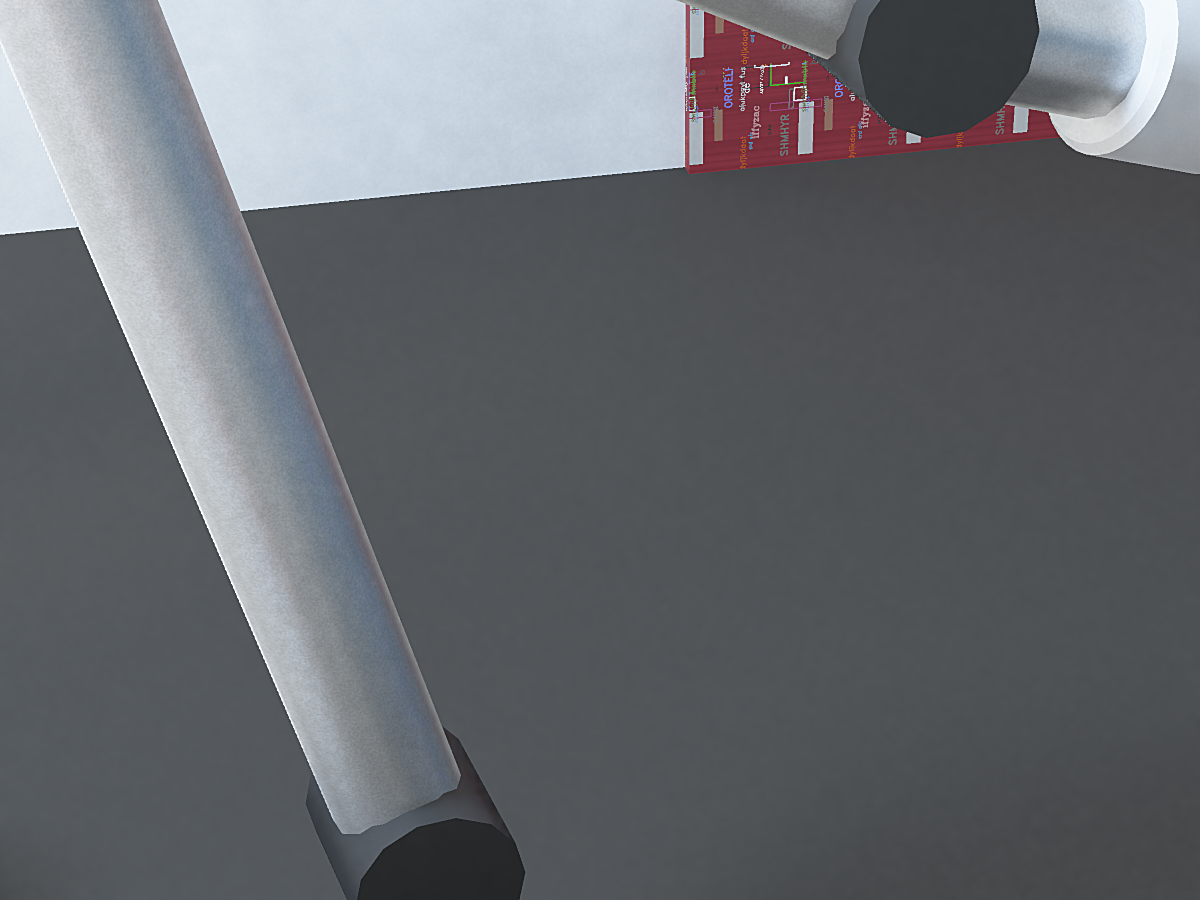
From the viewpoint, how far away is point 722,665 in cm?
119.2

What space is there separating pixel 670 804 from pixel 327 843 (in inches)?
9.42

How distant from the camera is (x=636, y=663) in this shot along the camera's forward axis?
1.19 meters

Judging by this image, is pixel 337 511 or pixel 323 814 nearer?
pixel 337 511

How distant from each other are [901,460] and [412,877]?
52.2cm

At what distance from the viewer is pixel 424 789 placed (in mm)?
872

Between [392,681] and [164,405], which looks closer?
[164,405]

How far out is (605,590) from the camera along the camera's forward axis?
124.4cm

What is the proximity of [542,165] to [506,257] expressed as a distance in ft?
0.33

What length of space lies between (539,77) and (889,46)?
825 millimetres

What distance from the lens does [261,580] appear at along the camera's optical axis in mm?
821

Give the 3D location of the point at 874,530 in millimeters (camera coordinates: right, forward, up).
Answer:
(123, 1285, -36)

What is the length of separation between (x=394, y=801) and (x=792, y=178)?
0.81 meters

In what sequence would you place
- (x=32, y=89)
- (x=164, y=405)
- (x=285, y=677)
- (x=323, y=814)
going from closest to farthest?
(x=32, y=89), (x=164, y=405), (x=285, y=677), (x=323, y=814)

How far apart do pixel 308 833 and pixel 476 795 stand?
0.22 meters

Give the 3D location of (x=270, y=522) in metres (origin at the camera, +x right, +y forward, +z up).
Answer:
(-0.093, 0.809, -0.020)

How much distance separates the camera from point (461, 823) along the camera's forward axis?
0.87 m

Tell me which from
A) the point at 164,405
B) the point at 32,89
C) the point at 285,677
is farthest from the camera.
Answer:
the point at 285,677

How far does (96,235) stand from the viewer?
0.76 meters

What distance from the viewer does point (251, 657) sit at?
120.1cm

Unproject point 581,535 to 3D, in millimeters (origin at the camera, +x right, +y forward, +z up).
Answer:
(-8, 1284, -38)

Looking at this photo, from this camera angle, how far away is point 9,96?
1529mm

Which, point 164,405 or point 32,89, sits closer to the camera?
point 32,89
